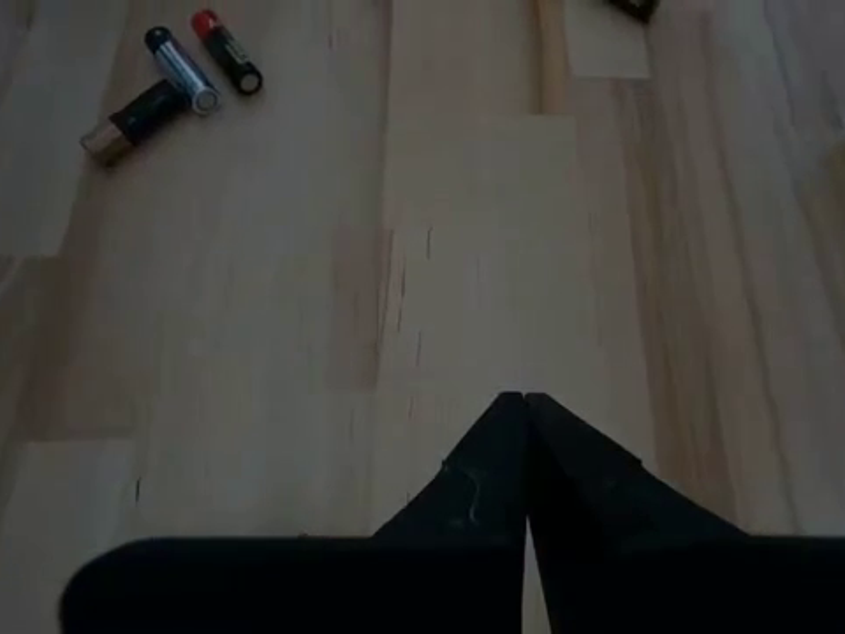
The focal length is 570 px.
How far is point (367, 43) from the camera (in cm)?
29.5
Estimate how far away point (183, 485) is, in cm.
21.2
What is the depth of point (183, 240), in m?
0.250
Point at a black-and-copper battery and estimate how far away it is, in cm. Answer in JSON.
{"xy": [159, 104], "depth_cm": 26.2}
